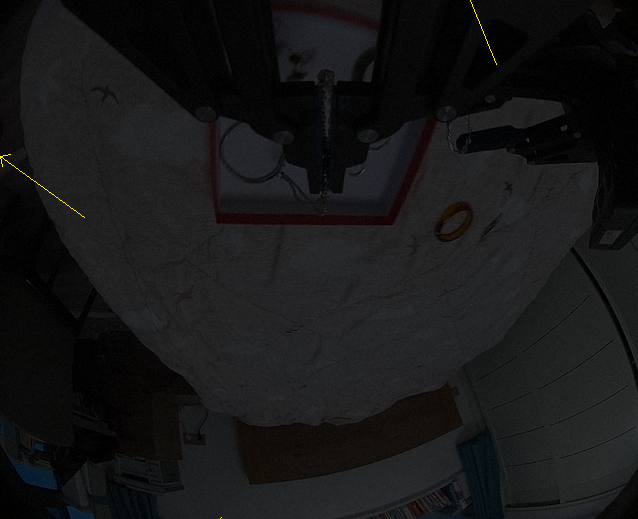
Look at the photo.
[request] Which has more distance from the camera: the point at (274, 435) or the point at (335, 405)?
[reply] point at (274, 435)
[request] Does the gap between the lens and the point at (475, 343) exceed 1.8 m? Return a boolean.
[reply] false
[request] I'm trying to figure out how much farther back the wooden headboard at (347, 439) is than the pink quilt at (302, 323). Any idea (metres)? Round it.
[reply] 0.83
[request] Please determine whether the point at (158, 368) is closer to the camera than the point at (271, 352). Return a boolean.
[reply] false
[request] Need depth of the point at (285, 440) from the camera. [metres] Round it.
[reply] 1.31
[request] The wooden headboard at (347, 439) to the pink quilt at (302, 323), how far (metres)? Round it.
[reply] 1.36
